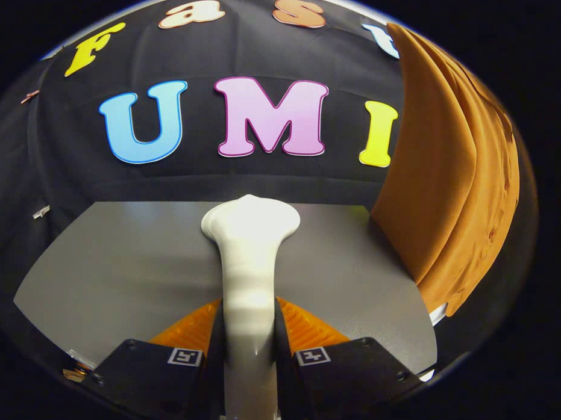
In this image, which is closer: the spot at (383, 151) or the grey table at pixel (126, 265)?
grey table at pixel (126, 265)

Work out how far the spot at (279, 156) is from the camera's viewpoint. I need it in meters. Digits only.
0.626

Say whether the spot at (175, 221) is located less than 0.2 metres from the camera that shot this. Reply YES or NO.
NO

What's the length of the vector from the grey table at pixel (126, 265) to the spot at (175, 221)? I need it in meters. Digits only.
0.099

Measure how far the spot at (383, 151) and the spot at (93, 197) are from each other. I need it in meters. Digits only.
1.185

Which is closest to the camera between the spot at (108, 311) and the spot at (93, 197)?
spot at (108, 311)

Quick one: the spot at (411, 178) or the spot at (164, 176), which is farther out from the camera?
spot at (164, 176)

